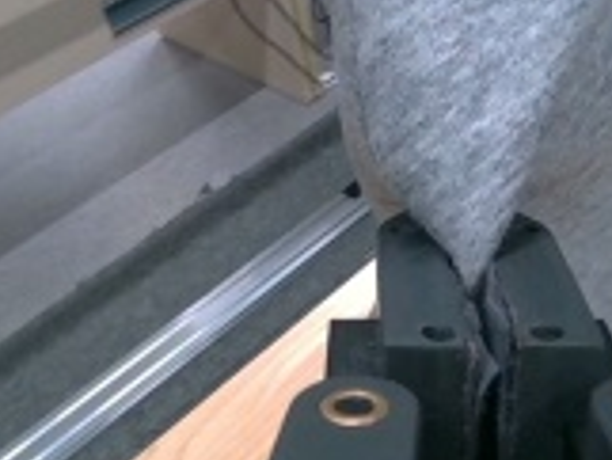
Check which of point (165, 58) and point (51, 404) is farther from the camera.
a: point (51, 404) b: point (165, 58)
b

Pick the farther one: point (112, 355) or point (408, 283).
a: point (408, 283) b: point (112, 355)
b

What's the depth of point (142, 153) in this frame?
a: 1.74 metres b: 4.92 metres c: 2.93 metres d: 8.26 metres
a

